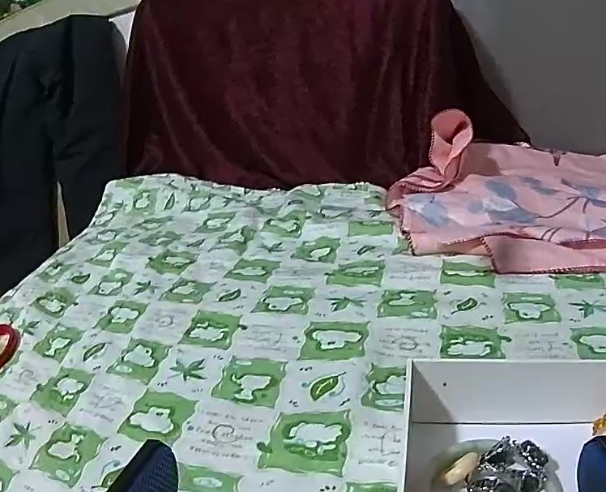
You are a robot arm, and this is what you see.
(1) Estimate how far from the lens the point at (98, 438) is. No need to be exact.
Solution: 26 cm.
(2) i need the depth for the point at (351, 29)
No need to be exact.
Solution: 55 cm.
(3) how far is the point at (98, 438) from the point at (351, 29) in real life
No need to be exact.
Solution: 50 cm.
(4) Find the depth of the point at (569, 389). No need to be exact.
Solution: 22 cm.
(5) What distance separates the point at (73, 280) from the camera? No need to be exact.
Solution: 47 cm.
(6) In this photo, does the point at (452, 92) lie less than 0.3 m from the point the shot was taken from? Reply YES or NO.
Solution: NO.
